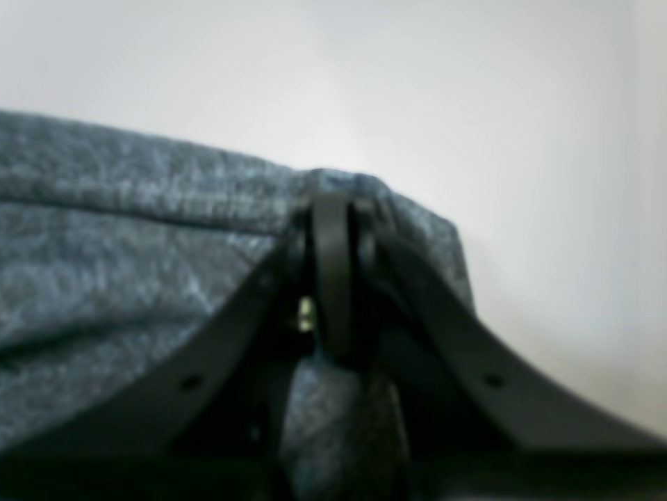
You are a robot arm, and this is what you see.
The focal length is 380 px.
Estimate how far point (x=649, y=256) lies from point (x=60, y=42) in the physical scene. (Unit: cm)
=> 22 centimeters.
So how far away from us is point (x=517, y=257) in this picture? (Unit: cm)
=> 13 centimeters.
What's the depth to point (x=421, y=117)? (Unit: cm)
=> 14 centimeters.
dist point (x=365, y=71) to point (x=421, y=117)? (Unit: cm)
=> 3 centimeters.
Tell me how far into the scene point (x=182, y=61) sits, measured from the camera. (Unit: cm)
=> 13 centimeters.
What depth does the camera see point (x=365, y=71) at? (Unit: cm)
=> 14 centimeters.
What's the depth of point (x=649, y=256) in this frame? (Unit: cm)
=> 13 centimeters.
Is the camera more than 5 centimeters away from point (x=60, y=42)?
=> Yes.
